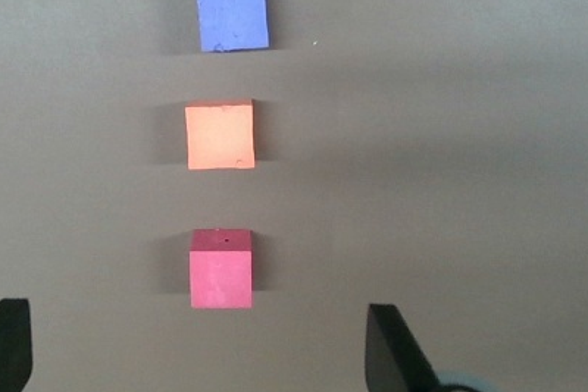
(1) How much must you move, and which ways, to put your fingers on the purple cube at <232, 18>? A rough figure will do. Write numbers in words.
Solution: right by one centimetre, up by twelve centimetres, forward by thirty-seven centimetres
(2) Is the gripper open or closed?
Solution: The gripper is open, with its two fingers spread apart.
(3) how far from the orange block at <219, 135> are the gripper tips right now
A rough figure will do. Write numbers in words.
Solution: thirty-seven centimetres
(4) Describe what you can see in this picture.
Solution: A blue, an orange and a pink block sit in a line on a plain grey surface, with two dark gripper fingers at the bottom of the view.
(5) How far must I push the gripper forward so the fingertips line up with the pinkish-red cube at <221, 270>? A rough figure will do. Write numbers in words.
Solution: thirty-eight centimetres
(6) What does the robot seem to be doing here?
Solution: It seems to be getting ready to pick up or arrange some small coloured blocks.
